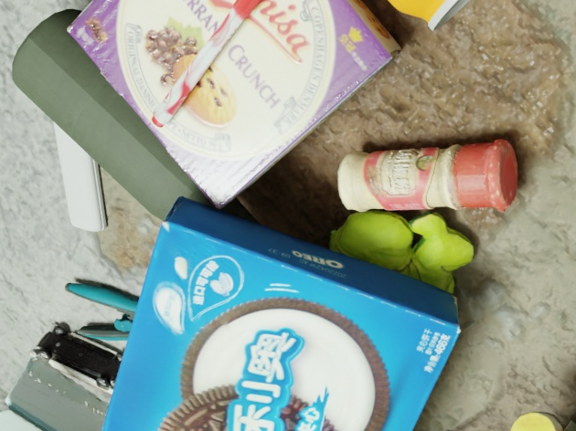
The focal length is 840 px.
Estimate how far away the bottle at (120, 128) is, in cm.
58.9
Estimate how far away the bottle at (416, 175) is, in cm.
52.4
